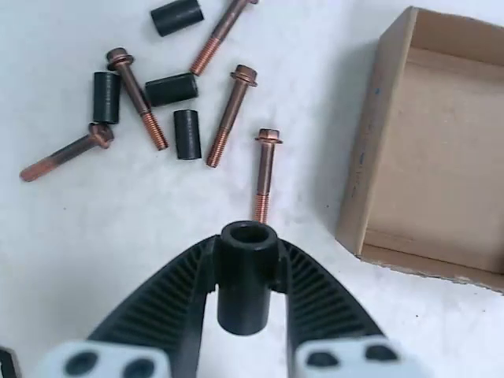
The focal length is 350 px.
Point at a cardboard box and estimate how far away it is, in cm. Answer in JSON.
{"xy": [377, 134], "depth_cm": 21.6}
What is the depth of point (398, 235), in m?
0.26
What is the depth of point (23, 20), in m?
0.26
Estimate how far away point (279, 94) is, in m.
0.26
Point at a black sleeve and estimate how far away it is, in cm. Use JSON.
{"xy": [242, 293], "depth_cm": 12.4}
